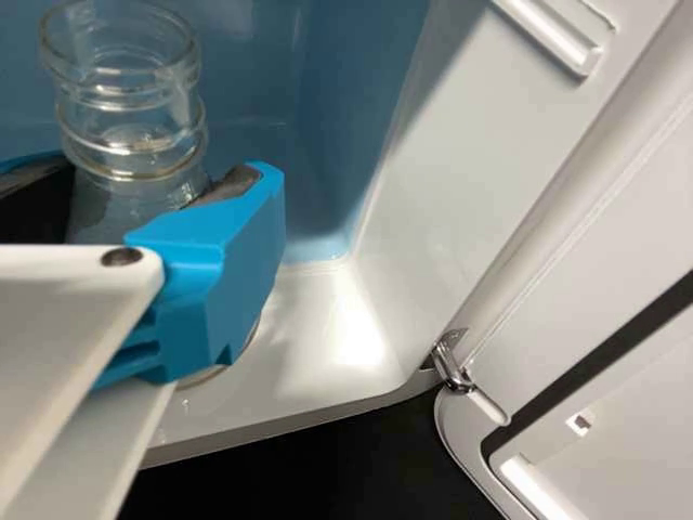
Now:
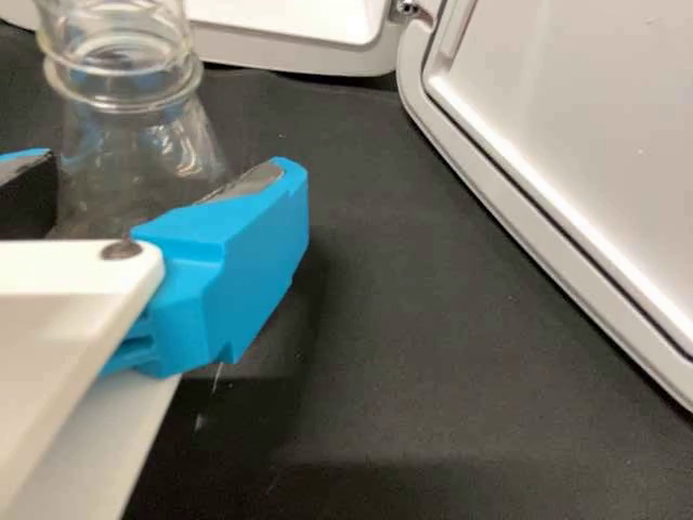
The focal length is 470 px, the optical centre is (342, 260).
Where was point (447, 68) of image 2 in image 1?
[526, 462]
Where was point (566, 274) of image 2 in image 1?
out of view
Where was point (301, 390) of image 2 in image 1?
out of view
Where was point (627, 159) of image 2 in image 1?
out of view
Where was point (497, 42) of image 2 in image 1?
[629, 499]
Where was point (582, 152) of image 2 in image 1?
out of view
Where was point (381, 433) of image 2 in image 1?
out of view
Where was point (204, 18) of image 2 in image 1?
[163, 438]
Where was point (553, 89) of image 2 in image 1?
out of view
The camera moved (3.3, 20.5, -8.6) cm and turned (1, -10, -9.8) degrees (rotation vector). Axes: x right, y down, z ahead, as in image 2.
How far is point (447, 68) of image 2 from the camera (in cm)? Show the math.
Same point in image 1: (526, 462)
Lens distortion: small
With the camera's turn undone = (526, 462) rotated by (-1, 10, 9.8) degrees = (587, 528)
Shift in y = 528 - 68 = 460 px
Pixels from centre = 528 - 260 = 268 px
Depth = (focal length × move down - pixels from centre × move ahead) / shift = (470 × 20.5 - 268 × (-8.6)) / 460 = (9635 - (-2304.8)) / 460 = 11939.8 / 460 = 26.0 cm
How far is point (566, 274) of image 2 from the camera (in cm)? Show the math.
Same point in image 1: out of view, so can't triangulate
Depth by eye ≈ 21.6 cm
